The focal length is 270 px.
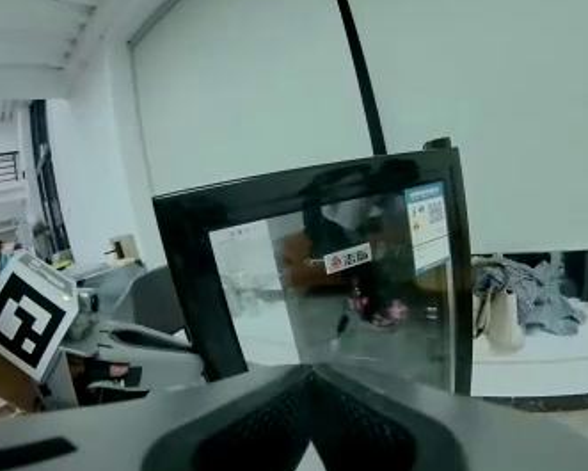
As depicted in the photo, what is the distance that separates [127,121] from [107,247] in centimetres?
118.7

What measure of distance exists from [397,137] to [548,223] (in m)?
0.689

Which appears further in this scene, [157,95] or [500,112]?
[157,95]

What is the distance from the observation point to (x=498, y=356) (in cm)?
75.5

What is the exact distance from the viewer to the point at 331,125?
111.5 centimetres

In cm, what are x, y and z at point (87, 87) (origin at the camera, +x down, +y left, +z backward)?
(-132.4, 189.5, -193.2)

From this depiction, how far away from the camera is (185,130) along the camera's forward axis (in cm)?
161.8

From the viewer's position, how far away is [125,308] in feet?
3.866

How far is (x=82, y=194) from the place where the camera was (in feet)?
7.866

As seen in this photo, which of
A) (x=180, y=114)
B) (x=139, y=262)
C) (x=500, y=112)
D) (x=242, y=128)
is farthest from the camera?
(x=139, y=262)

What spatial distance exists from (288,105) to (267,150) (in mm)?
246

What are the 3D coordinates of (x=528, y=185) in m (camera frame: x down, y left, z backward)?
(-0.184, -0.866, -0.776)

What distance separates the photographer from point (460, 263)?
0.333 metres

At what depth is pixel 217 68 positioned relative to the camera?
1368mm

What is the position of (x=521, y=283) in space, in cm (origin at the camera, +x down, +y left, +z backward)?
(15.3, -70.3, -66.3)

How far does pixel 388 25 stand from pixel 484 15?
385mm

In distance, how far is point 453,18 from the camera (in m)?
0.749

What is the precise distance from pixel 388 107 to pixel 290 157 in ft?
1.656

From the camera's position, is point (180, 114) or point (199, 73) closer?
point (199, 73)

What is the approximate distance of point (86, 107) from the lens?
6.599 ft

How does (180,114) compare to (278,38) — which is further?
(180,114)

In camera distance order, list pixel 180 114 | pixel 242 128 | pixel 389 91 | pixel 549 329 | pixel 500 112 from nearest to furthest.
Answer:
pixel 549 329, pixel 500 112, pixel 389 91, pixel 242 128, pixel 180 114

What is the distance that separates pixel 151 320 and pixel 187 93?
1370 millimetres
